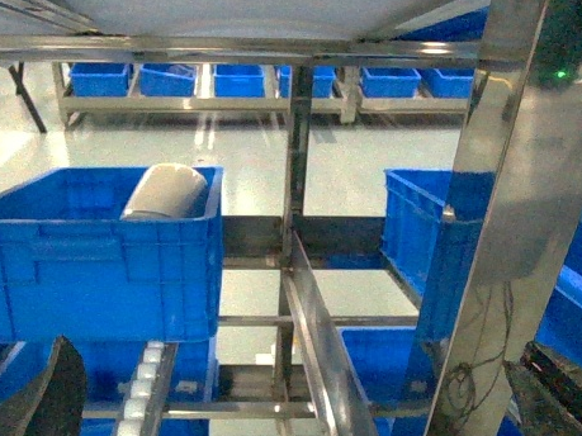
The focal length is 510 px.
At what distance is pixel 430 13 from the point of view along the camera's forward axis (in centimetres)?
28.8

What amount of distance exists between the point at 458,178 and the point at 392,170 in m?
0.829

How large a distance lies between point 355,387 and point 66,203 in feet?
2.392

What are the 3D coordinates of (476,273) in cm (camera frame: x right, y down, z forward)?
(7.5, 2.3, 21.2)

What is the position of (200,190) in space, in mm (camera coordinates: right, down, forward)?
(-156, -47, 883)

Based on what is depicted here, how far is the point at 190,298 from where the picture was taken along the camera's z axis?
0.626 metres

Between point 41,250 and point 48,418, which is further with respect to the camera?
point 41,250

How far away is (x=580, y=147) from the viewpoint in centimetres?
19.2

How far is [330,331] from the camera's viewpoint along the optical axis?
0.618m

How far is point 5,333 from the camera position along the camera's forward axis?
1.984 feet

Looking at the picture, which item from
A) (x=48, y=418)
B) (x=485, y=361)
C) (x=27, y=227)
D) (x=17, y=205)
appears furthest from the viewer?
(x=17, y=205)

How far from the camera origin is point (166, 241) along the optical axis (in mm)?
594

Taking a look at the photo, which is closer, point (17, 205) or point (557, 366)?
point (557, 366)

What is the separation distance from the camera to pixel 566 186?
19.8cm

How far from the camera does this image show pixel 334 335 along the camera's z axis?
0.604m

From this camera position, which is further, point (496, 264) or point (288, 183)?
point (288, 183)

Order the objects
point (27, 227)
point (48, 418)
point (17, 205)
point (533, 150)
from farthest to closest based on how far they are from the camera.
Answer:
point (17, 205) → point (27, 227) → point (533, 150) → point (48, 418)

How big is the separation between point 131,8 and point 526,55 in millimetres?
197

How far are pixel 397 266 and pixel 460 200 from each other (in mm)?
773

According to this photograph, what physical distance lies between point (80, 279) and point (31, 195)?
30.9 centimetres

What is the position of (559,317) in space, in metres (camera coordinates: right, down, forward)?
(0.237, 0.089, 0.461)

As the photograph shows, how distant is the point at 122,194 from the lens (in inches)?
39.14

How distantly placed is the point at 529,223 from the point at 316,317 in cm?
51.3
